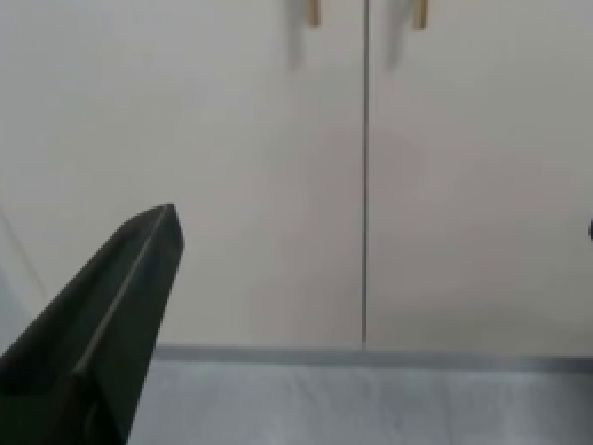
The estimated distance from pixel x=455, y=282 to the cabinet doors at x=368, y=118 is 25 centimeters.
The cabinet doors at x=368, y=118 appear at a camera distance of 51 centimeters.
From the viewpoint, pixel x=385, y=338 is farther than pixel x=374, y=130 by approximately 22 centimeters.
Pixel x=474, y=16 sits 43 centimeters from the camera.
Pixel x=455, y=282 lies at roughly 65 centimeters from the camera.
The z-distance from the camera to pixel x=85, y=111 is 53 centimeters.
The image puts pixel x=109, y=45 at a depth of 48 centimeters.
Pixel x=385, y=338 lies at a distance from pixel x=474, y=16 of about 44 centimeters.
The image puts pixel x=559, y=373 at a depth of 83 centimeters.
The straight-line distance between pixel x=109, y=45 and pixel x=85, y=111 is 7 centimeters.
